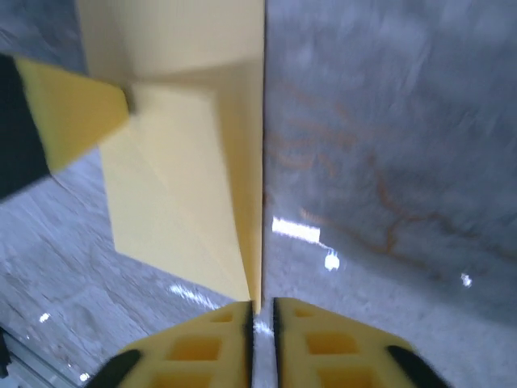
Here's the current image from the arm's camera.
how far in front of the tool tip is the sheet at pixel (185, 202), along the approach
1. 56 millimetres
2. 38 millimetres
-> 1.
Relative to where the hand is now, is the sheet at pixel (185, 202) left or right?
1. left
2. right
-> 1.
